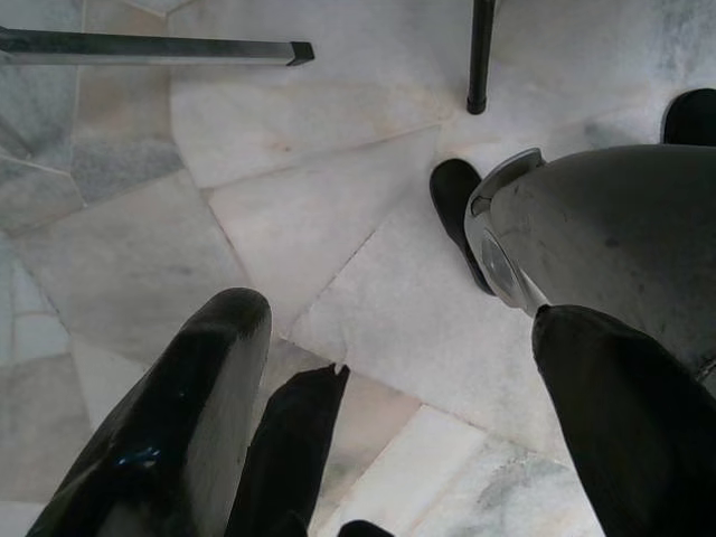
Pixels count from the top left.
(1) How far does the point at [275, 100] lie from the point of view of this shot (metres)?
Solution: 0.614
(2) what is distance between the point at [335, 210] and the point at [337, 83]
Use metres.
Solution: 0.168
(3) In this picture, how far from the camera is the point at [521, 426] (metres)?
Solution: 0.664
